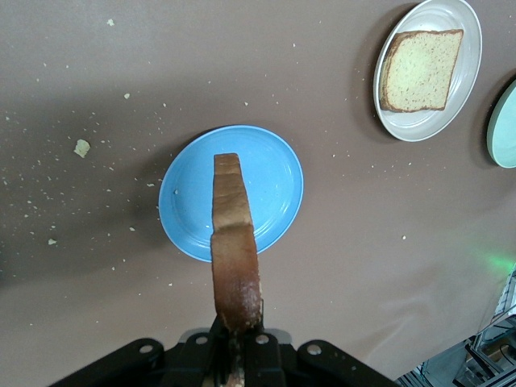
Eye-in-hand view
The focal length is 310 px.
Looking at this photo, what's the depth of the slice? I'd estimate 0.122 meters.
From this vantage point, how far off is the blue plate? About 0.446 meters.
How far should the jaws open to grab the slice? roughly 0.018 meters
